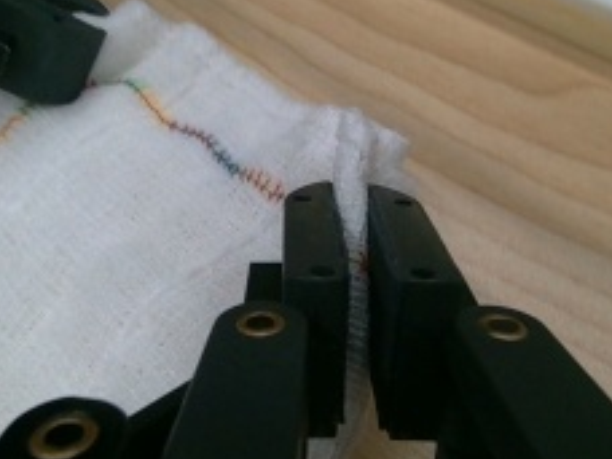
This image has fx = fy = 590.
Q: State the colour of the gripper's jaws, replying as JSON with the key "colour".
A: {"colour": "black"}
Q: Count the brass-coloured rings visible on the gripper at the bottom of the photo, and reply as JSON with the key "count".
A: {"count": 3}
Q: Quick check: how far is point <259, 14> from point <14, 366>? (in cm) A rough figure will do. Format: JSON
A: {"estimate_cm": 12}
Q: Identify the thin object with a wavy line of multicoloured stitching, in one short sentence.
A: It is a piece of cloth.
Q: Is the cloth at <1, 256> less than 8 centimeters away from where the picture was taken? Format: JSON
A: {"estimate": false}
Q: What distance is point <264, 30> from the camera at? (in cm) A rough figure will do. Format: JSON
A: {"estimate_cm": 16}
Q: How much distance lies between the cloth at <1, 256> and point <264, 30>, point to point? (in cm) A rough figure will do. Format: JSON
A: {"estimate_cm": 9}
